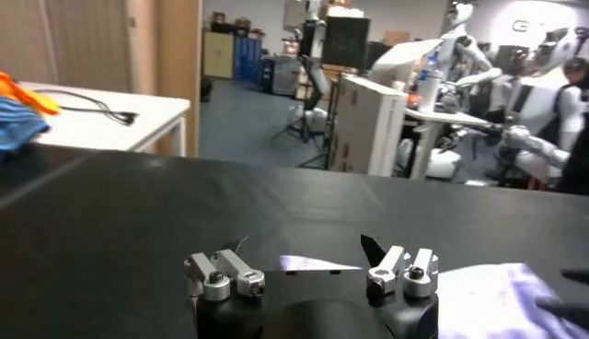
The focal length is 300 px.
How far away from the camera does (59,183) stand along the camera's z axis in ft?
1.455

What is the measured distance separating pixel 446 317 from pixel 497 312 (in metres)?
0.069

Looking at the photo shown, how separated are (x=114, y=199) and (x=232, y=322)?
0.371m

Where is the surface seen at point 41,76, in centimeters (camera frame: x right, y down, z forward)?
(-136.8, -50.2, 161.1)

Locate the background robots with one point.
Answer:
[479, 54]

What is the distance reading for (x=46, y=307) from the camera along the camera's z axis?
0.260m

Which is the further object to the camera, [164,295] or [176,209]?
[176,209]

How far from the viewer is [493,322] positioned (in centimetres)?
31.7

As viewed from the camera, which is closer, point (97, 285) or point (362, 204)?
point (97, 285)

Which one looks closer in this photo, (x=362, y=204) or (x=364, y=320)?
(x=364, y=320)

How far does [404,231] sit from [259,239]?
0.230m

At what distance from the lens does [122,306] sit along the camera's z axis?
0.272 metres

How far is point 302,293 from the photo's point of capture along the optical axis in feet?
0.518

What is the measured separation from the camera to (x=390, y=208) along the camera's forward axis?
21.03 inches

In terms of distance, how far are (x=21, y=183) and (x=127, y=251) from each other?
0.235 meters

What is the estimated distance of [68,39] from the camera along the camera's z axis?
154.4cm

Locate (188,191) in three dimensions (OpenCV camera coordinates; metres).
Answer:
(-0.172, 0.033, 0.482)

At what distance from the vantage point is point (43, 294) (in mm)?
271

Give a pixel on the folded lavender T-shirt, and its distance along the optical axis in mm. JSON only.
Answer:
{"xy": [502, 300], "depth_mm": 351}
